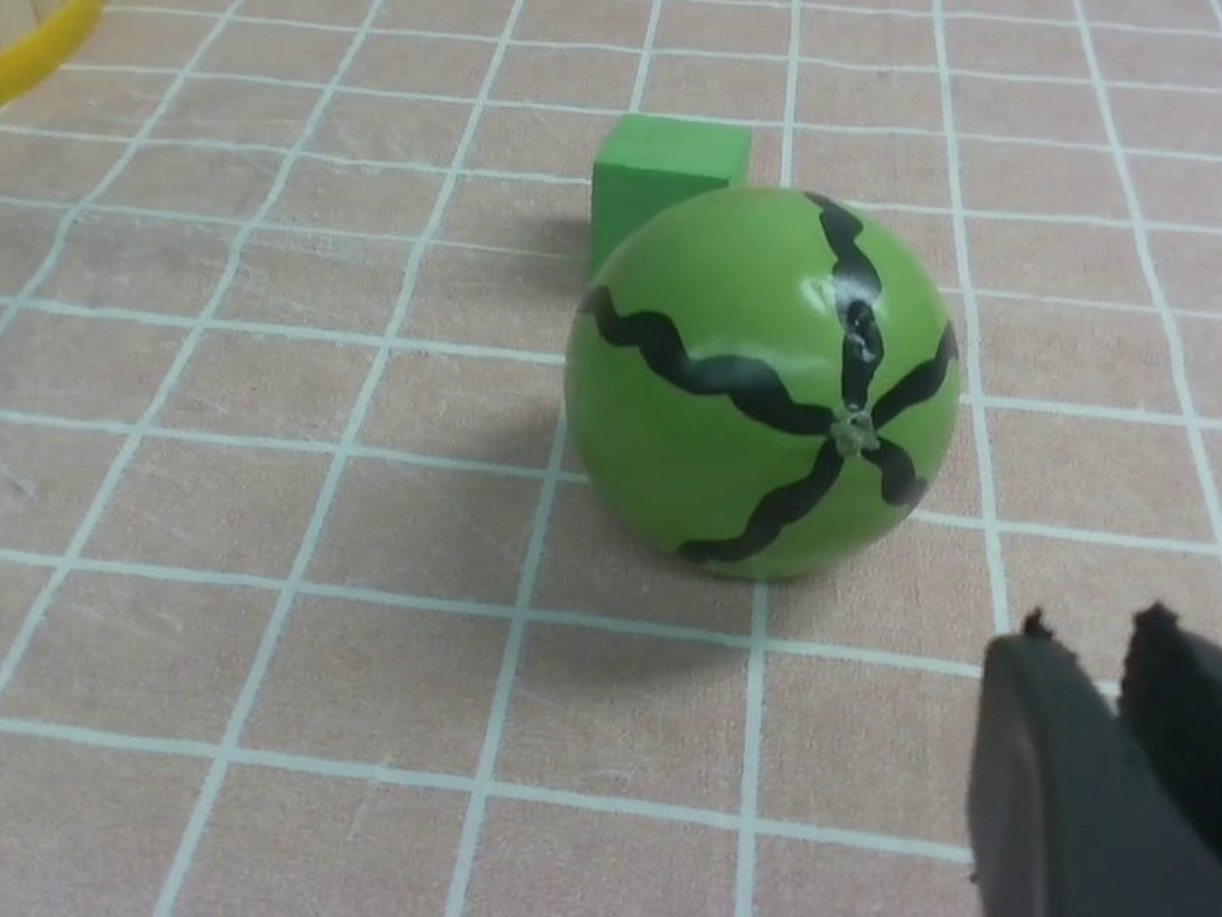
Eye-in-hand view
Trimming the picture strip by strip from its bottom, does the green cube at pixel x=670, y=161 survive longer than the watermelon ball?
Yes.
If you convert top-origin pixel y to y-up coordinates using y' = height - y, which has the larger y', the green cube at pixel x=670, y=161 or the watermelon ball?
The green cube.
